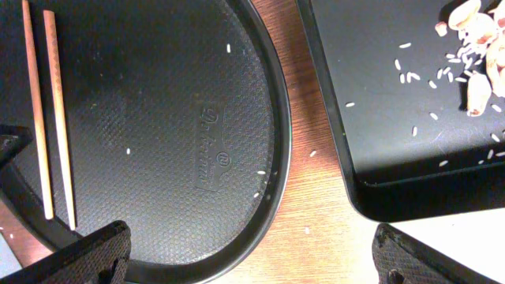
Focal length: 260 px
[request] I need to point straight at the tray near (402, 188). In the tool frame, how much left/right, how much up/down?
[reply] right 11.8 cm, then down 4.5 cm
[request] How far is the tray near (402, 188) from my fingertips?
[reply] 15.7 cm
